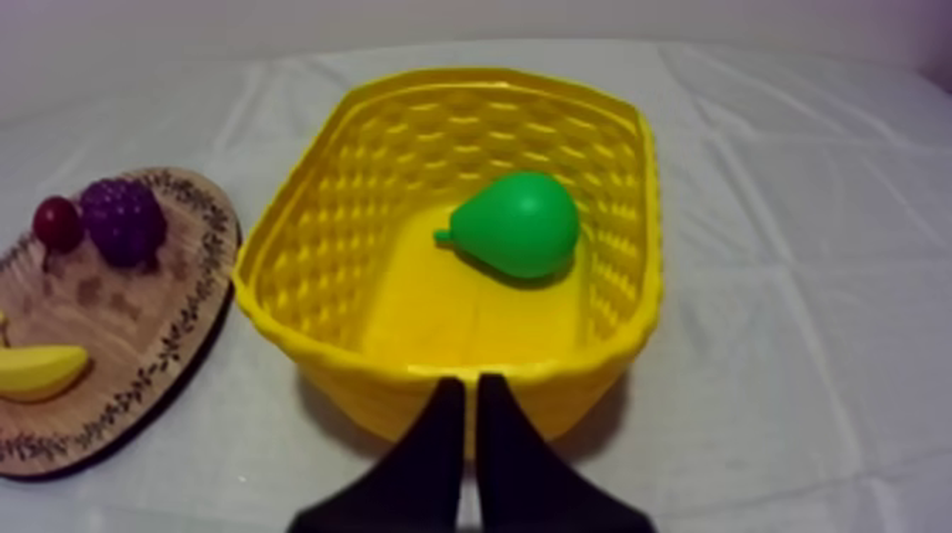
Can you tell whether the green pear @ (519,223) is broader than 10 cm? Answer yes or no. No.
Kindly provide the distance between the banana @ (36,372) and the round wooden board @ (170,333). Measure in centimeters. 10.5 cm.
Which lies at the greater depth: the round wooden board @ (170,333) or the small red fruit @ (57,223)? The small red fruit.
Estimate the distance between the camera and the green pear @ (519,223). Measure in centimeters. 32.1 cm.
